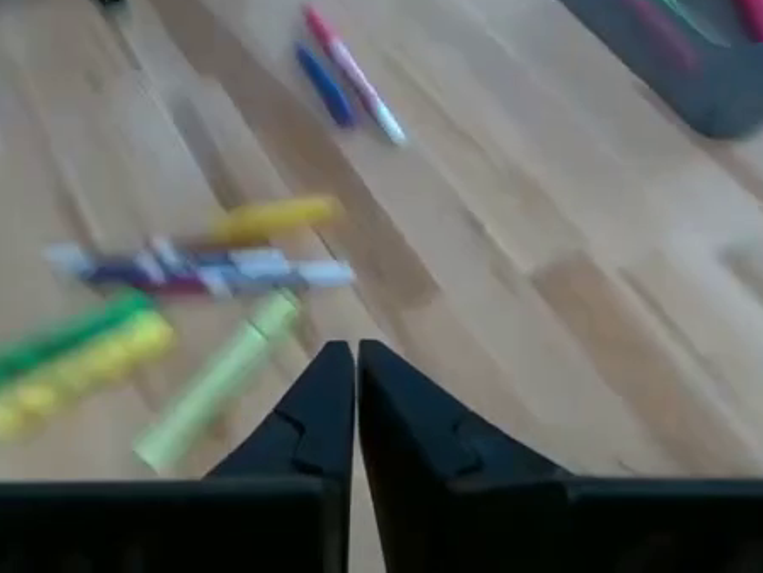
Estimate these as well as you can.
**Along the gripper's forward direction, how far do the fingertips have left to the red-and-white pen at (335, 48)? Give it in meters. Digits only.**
0.325

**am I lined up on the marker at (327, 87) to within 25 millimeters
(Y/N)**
N.

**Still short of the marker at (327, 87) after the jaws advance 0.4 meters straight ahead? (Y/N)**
N.

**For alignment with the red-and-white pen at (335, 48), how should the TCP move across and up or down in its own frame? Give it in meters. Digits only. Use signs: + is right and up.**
0.009, 0.065

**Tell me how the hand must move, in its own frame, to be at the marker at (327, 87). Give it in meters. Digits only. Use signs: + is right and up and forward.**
0.003, 0.039, 0.306

